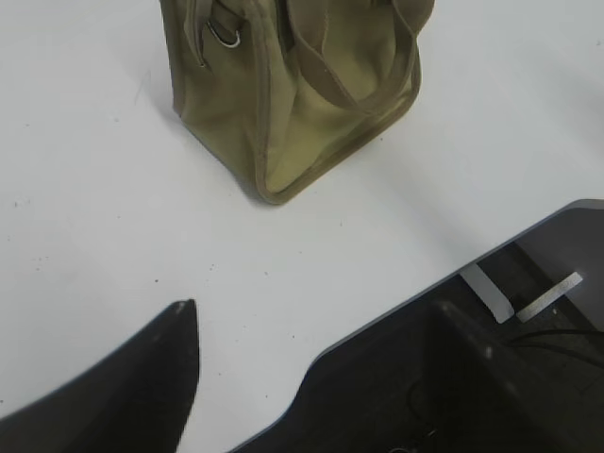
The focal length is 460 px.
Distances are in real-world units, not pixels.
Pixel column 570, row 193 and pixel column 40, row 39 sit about 22.3 in from each other.
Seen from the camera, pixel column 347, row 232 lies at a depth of 15.6 in.
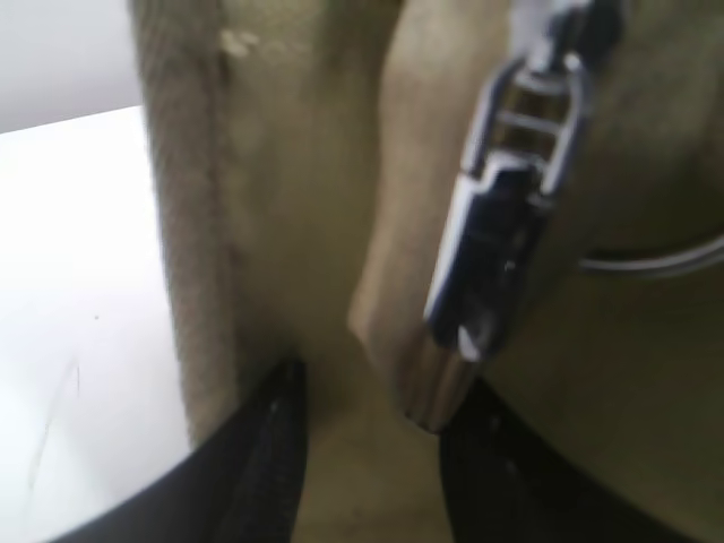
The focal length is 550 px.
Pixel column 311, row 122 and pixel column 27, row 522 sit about 5.6 in from each other.
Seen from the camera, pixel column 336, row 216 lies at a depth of 3.6 in.
